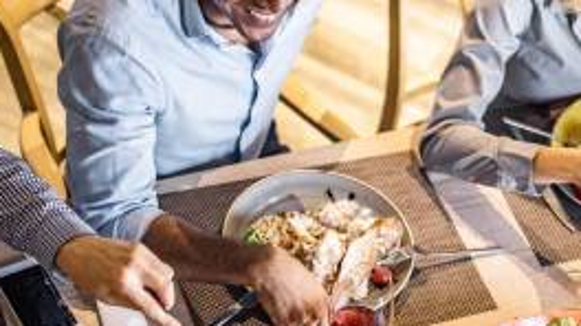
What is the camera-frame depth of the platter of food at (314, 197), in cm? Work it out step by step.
Edges: (244, 188), (412, 274)
Physical size parallel to the image plane ≈ 31.8 cm
Apparent size = √((412 - 244)² + (274 - 188)²) = 189 px
Focal length ≈ 1050 px
Distance from the camera = focal length × physical size / apparent size = 1050 × 31.8 / 189 = 176.7 cm
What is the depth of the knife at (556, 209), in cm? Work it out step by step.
Edges: (546, 187), (573, 232)
Physical size parallel to the image plane ≈ 9.7 cm
Apparent size = √((573 - 546)² + (232 - 187)²) = 52 px
Distance from the camera = focal length × physical size / apparent size = 1050 × 9.7 / 52 = 195.9 cm
